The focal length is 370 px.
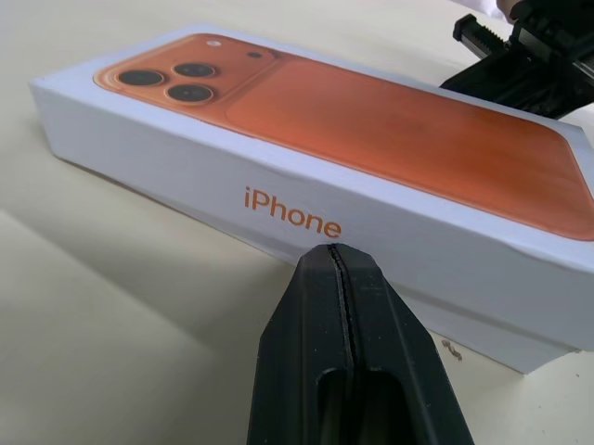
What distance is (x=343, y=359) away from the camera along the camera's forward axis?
0.057 meters

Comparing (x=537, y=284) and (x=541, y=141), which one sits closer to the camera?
(x=537, y=284)

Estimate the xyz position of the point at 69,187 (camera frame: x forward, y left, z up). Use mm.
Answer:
(122, 77, 13)

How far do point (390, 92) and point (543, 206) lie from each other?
0.074 metres

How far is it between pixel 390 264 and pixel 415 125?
0.053 meters

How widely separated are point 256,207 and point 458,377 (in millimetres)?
76

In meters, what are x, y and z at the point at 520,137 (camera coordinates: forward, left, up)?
(0.132, -0.081, 0.032)

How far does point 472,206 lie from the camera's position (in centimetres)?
9.0

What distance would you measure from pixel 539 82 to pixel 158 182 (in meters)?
0.168

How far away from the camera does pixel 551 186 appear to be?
105 mm

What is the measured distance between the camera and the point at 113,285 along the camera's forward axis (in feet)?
0.333

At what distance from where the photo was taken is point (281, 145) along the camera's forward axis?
0.099 meters

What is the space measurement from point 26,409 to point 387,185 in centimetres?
9.5

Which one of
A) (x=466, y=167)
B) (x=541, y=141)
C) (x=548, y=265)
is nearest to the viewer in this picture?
(x=548, y=265)

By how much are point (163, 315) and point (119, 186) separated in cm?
5.4

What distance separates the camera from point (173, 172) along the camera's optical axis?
108 mm

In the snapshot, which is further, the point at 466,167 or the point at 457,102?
the point at 457,102

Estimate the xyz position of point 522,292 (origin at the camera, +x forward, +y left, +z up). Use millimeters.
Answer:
(87, -54, -16)

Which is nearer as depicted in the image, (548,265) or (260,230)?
(548,265)

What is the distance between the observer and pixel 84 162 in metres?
0.124

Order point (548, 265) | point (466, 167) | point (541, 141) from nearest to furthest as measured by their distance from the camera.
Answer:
point (548, 265), point (466, 167), point (541, 141)

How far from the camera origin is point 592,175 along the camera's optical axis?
0.118 meters

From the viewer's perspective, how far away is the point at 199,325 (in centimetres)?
9.8
